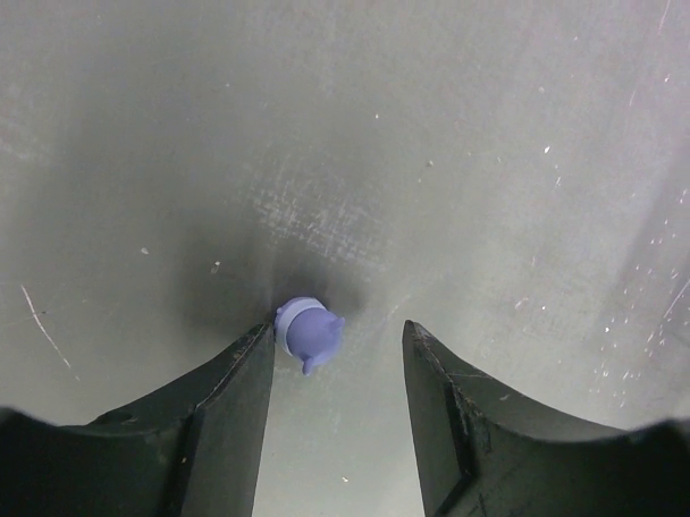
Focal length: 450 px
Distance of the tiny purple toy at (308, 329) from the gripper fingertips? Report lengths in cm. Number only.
1.3
